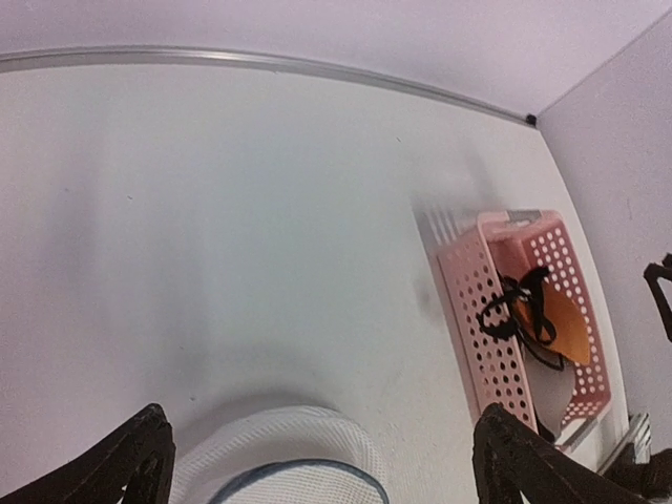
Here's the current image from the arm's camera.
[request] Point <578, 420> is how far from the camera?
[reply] around 0.360 m
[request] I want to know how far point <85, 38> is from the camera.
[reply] around 0.335 m
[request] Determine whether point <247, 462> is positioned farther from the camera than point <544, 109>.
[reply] no
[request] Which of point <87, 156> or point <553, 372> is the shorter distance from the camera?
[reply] point <87, 156>
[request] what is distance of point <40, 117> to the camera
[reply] around 0.279 m
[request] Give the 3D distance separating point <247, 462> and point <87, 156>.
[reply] around 0.310 m
